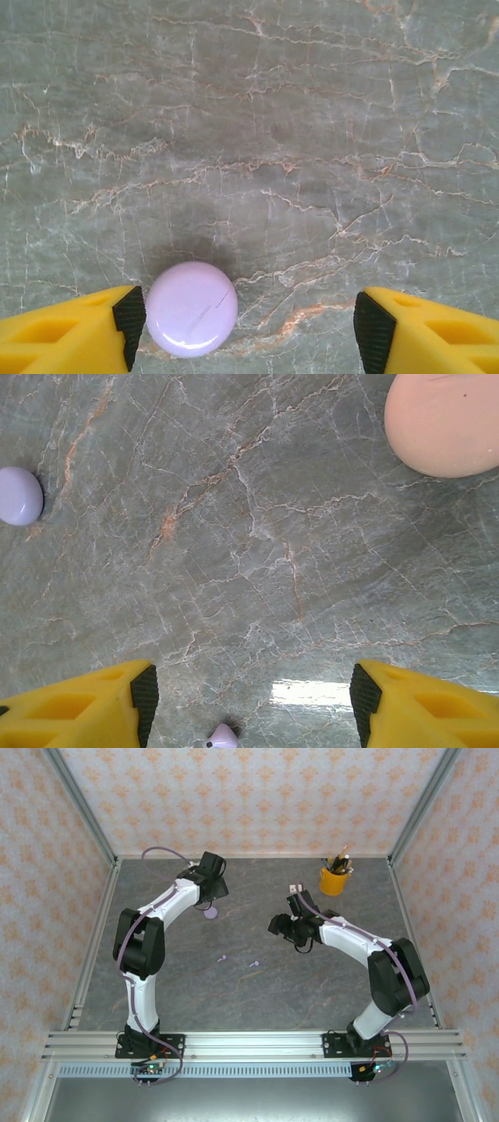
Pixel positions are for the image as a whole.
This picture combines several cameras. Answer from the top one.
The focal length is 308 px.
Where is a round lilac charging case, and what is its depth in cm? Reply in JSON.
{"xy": [191, 309], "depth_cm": 15.7}
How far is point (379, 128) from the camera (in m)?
0.210
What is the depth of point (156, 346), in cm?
17.3
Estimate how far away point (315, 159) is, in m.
0.201
